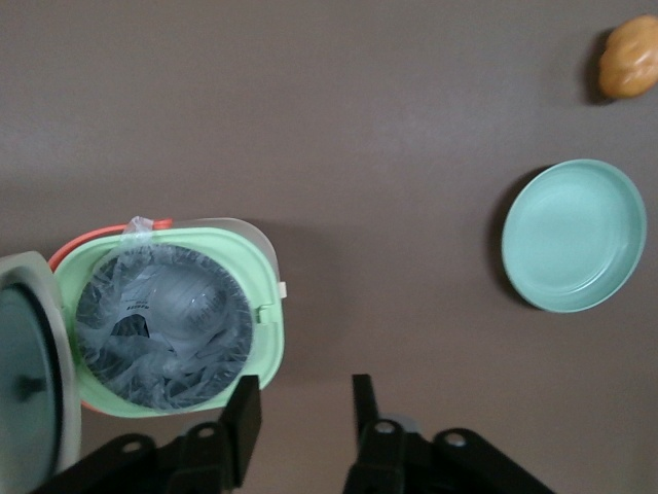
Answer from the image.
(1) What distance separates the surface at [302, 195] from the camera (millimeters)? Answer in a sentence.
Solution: From where the picture was taken, the surface at [302, 195] is about 490 mm away.
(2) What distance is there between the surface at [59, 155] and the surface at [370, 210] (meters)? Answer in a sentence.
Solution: Measured in 3D, the distance from the surface at [59, 155] to the surface at [370, 210] is 0.373 m.
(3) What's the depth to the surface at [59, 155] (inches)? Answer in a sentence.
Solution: The estimated depth of the surface at [59, 155] from the camera is 17.9 in.
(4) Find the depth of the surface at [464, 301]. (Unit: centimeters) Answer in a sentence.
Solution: The distance from the camera to the surface at [464, 301] is 53.3 cm.
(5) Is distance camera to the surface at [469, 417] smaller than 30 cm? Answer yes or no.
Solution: no
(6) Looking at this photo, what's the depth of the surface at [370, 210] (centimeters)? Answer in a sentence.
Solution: The camera sees the surface at [370, 210] at a depth of 50.1 cm.
